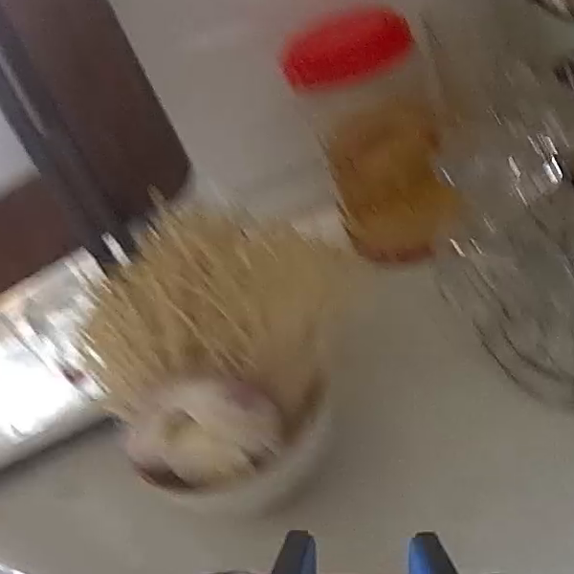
Let me know the depth of the red-lidded jar. Answer in cm. Roughly is fine. Tell me briefly.
43 centimeters from the camera.
How wide should I open the fingers to get around the red-lidded jar in cm? Roughly is fine. Answer in a sentence.
It's about 8 centimeters across.
